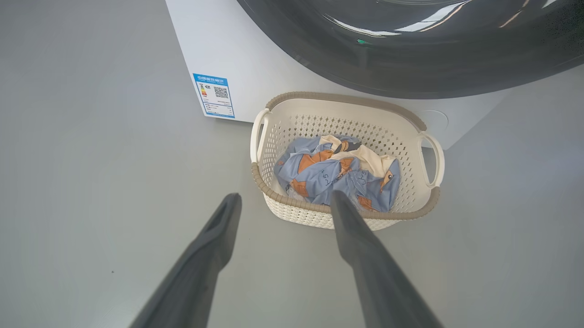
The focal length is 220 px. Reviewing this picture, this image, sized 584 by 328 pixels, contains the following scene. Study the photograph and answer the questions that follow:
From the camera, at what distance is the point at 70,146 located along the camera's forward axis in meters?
0.47

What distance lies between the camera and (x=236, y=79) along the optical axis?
410 millimetres

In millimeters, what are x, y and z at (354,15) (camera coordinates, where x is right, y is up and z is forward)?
(79, 170, 266)

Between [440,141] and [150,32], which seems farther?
[150,32]

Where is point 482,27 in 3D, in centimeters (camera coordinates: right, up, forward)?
(22.5, 15.3, 25.1)

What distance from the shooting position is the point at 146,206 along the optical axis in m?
0.42

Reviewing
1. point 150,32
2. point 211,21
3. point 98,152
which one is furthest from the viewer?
point 150,32

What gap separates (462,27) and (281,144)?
0.32 metres

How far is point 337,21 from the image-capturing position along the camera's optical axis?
10.68 inches

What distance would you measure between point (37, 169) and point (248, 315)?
0.51m

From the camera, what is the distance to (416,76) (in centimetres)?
30.5

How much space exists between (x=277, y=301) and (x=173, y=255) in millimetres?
187

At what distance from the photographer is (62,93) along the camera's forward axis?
21.32 inches

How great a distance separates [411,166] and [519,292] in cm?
30.0

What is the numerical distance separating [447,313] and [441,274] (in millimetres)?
59

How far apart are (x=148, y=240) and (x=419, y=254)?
0.48 m

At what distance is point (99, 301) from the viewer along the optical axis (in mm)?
332

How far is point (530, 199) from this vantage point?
476mm

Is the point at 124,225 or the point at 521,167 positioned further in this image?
the point at 521,167

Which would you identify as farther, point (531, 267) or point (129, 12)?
point (129, 12)

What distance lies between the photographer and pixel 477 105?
1.282 feet

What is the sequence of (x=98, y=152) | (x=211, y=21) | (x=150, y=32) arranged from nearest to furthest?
(x=211, y=21)
(x=98, y=152)
(x=150, y=32)

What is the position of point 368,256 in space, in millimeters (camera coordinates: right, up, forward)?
(24, -30, 69)
